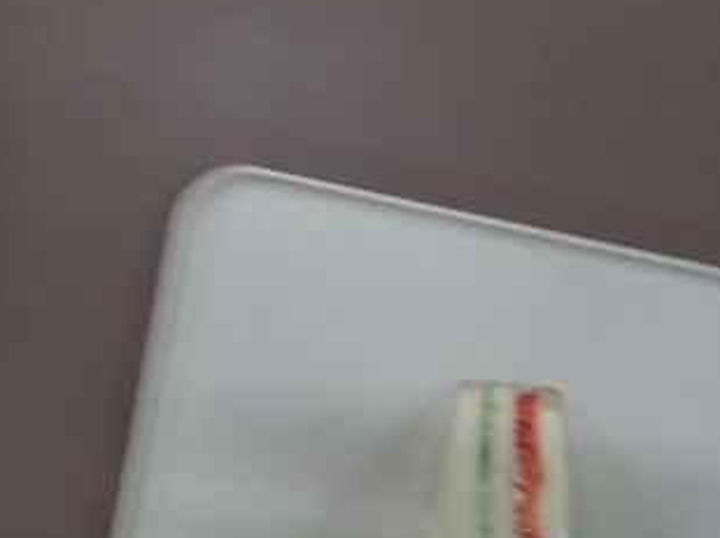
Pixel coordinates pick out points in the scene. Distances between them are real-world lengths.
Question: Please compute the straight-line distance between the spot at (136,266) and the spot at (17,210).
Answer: Approximately 2.5 inches

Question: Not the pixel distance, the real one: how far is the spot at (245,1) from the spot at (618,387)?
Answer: Approximately 10.0 inches

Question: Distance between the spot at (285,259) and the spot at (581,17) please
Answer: Approximately 7.0 inches

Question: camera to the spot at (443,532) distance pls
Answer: Approximately 16.9 inches

